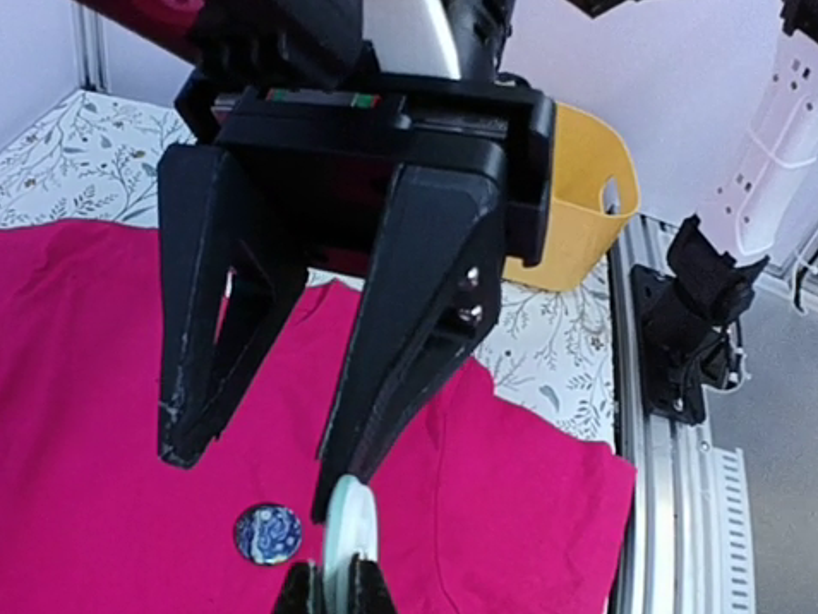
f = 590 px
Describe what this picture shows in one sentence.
Black gripper fingers are above a pink cloth, with a pale rounded object near one fingertip, a round blue patterned item on the cloth, and a yellow bin and part of a white robot arm in the background.
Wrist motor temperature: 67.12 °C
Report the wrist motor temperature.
67.12 °C
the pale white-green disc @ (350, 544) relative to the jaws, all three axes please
0.003 meters right, 0.009 meters up, 0.002 meters forward
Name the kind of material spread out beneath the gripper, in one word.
Cloth
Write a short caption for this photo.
A black robot gripper reaches over a bright pink cloth with a small blue patterned disc on it.
